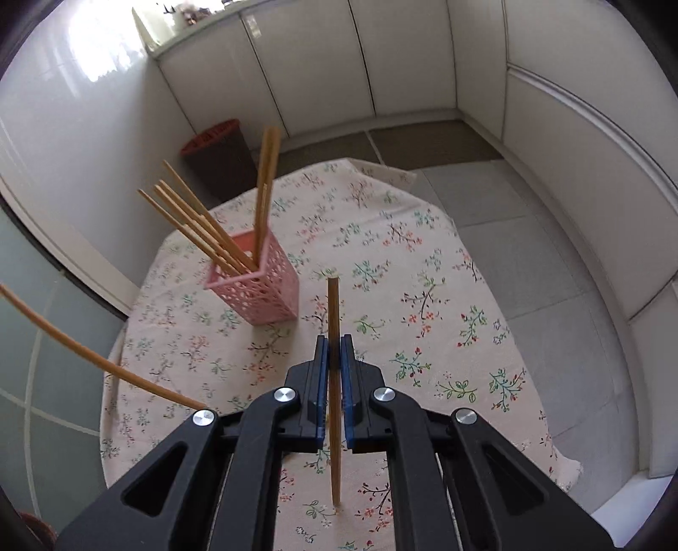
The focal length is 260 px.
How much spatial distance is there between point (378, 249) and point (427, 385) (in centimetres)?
19.1

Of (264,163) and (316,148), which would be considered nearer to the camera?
(264,163)

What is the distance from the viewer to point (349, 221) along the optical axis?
399mm

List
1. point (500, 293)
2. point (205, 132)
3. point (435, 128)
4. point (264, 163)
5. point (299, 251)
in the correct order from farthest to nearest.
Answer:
1. point (435, 128)
2. point (205, 132)
3. point (500, 293)
4. point (299, 251)
5. point (264, 163)

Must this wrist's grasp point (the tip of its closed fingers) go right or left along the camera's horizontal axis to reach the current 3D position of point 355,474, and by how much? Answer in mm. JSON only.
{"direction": "right", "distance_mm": 20}

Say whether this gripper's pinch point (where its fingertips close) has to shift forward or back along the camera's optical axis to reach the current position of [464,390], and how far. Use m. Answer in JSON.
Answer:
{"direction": "forward", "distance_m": 0.099}

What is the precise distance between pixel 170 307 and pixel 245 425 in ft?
1.417

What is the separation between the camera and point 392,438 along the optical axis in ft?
0.207

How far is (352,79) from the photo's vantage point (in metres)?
0.842

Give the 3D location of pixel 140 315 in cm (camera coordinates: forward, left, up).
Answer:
(41.1, 38.3, -7.0)

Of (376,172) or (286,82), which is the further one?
(286,82)

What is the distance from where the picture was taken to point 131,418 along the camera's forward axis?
0.286 meters

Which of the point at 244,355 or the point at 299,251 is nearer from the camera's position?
the point at 244,355

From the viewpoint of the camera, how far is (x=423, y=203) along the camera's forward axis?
383 mm

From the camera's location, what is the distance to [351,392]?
0.081 metres

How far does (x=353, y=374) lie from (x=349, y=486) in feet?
0.669

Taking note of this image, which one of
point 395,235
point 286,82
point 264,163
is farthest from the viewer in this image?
point 286,82

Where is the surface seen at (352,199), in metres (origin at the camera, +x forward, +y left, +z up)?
(0.423, -0.031, 0.135)

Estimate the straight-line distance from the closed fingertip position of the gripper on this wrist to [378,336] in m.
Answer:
0.167

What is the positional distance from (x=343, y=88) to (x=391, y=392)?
3.789 feet

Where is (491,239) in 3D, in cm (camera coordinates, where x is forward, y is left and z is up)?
(61.8, -43.2, 11.3)

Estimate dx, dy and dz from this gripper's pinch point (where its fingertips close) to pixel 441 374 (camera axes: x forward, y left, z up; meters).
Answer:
(0.115, -0.111, -0.062)

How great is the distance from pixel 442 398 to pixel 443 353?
0.162 ft

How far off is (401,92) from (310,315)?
1.084 m

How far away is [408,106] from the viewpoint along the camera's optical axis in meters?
0.954

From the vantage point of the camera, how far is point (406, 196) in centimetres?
39.2

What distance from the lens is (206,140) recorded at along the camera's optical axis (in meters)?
0.903
